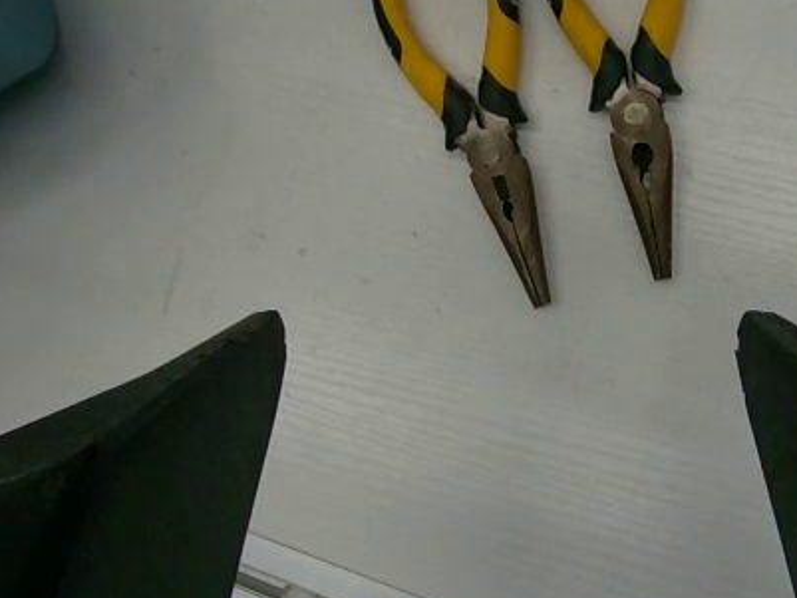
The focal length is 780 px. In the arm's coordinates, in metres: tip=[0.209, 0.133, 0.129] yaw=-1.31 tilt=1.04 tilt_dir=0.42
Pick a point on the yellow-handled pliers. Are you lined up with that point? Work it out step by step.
Yellow-handled pliers: at (478, 122)
Spot straight below the gripper: (615, 340)
Gap right in the image ≈ -0.047 m
Gap up in the image ≈ 0.082 m
Image right, in the arm's axes = (cos(yaw), sin(yaw)) = (cos(-1.31), sin(-1.31)) = (0.258, -0.966)
Image up, in the arm's axes = (-sin(yaw), cos(yaw)) = (0.966, 0.258)
Move = gap right * image right + gap up * image up = -0.047 * (0.258, -0.966) + 0.082 * (0.966, 0.258) = (0.067, 0.067) m
Target = tip + move = (0.209, 0.133) + (0.067, 0.067) = (0.276, 0.200) m
Distance to move = sqrt(0.067^2 + 0.067^2) = 0.095 m
Lined up (within 0.02 m)? 0.095 >= 0.02, so no
